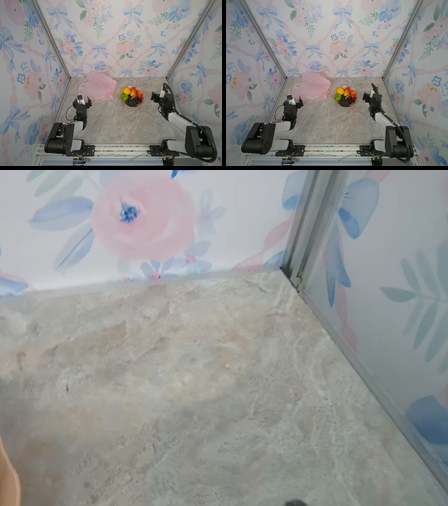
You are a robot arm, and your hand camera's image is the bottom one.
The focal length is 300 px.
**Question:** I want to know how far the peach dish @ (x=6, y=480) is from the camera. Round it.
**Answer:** 7 inches

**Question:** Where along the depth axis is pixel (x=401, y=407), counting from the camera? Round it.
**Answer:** 16 inches

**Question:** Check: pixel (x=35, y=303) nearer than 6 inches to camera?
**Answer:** nope

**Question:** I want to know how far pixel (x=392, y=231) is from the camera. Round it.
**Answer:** 15 inches

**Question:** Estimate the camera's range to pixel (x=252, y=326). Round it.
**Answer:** 16 inches

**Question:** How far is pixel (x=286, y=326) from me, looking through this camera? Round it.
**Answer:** 16 inches

